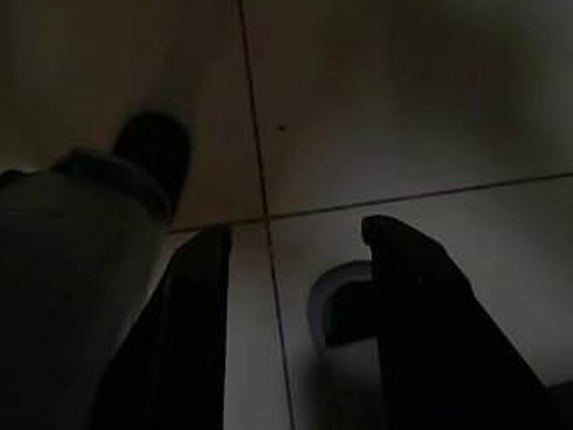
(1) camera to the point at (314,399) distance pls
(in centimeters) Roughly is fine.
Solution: ~70 cm.
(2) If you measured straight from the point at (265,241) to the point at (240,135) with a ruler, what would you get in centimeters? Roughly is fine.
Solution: ~10 cm.
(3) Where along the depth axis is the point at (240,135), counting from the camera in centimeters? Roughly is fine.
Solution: ~64 cm.
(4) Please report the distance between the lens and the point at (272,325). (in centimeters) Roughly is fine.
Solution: ~68 cm.
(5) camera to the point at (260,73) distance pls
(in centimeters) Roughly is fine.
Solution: ~63 cm.
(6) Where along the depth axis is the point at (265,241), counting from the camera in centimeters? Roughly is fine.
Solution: ~66 cm.
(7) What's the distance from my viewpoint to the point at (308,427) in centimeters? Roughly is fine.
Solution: ~71 cm.
